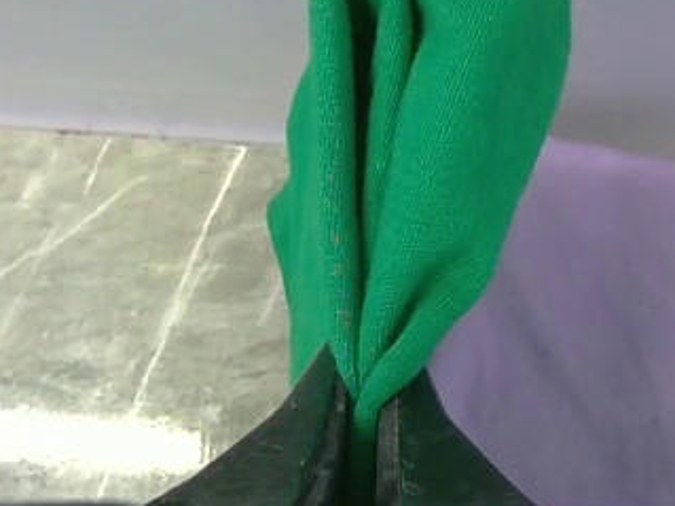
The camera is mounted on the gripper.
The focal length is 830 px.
Compared with the spot at pixel x=178, y=405, is the spot at pixel x=407, y=329 farther from the camera? Yes or no?
no

quick q: the spot at pixel x=384, y=26 under 24cm from the cam? Yes or no?
yes

Depth estimate for the spot at pixel x=225, y=106, please. In centimetres, please. Round it.
40cm

Please tell me the depth of the spot at pixel x=551, y=11 as seen from the camera. In centimetres, please. Round it.
12cm

What's the z-distance of the spot at pixel x=434, y=219 from the camera? In centimetres, please. Round it.
11cm

What's the range from the camera to the spot at pixel x=436, y=272? In centimetres, please. Round it.
11cm

